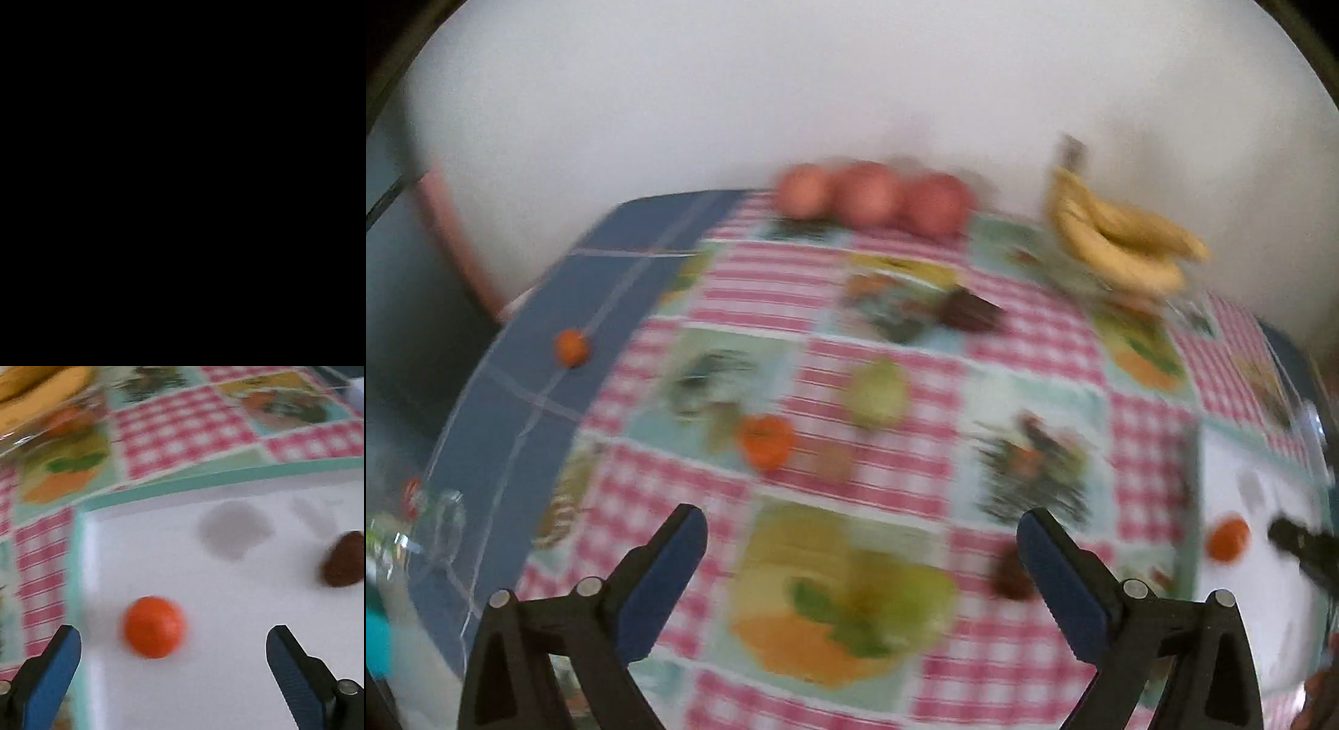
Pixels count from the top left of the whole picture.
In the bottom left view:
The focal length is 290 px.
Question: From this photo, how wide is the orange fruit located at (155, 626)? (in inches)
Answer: 1.6 inches, roughly.

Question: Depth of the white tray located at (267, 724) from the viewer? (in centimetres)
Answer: I'd say 15.7 centimetres.

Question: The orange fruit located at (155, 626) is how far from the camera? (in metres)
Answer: 0.163 metres from the camera.

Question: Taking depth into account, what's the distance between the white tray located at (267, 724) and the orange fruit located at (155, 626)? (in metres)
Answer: Roughly 0.099 metres.

